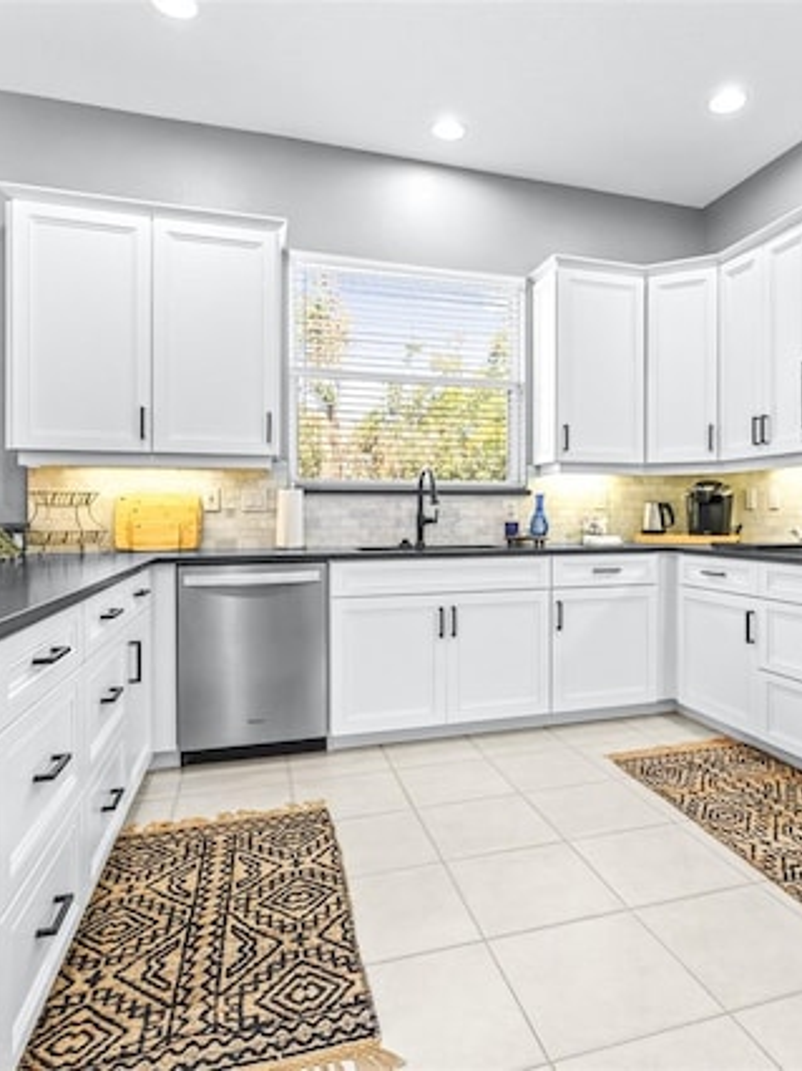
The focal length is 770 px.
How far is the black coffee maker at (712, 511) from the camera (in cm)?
451.2
